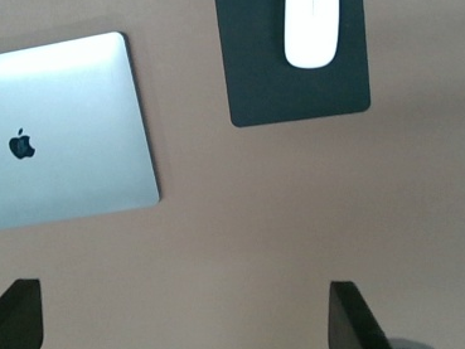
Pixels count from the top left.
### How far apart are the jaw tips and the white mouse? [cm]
Around 41.6 cm to the white mouse.

